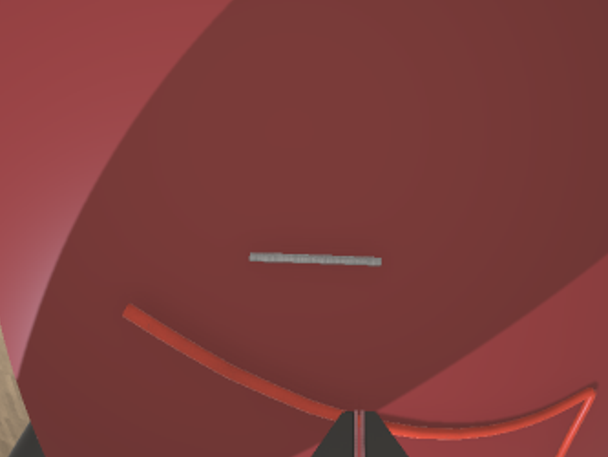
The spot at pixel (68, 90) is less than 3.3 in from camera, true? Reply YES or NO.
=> NO
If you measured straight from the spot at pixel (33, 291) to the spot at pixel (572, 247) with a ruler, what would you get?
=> 23.2 cm
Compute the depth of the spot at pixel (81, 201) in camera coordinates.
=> 12.7 cm
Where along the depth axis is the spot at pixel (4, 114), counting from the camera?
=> 11.6 cm
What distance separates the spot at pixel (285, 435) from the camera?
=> 15.7 cm
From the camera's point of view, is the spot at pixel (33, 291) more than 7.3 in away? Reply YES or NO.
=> NO
